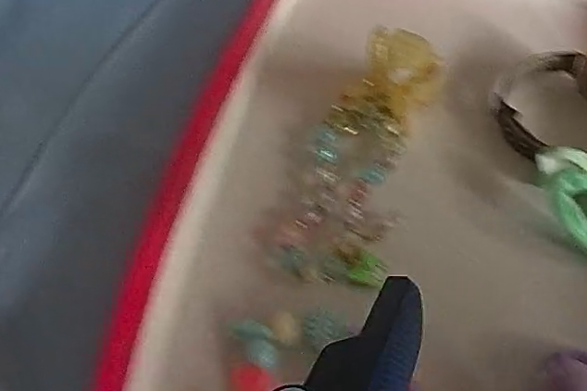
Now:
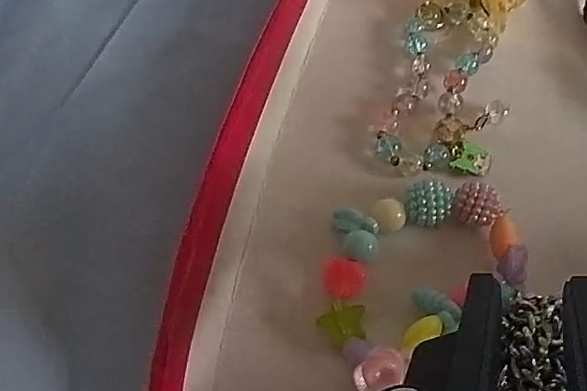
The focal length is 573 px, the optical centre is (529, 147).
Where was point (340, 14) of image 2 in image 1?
[258, 118]
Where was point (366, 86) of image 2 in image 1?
[276, 196]
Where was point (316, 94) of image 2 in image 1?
[231, 202]
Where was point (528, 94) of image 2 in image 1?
[430, 202]
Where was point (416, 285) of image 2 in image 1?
out of view
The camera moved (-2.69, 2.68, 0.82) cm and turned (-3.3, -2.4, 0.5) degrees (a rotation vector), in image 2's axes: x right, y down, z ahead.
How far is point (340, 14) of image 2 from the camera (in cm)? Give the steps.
In image 1: (258, 118)
Lens distortion: too large to triangulate
Depth by eye ≈ 19.9 cm
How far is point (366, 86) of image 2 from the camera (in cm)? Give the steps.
In image 1: (276, 196)
Lens distortion: too large to triangulate
Depth by eye ≈ 18.2 cm
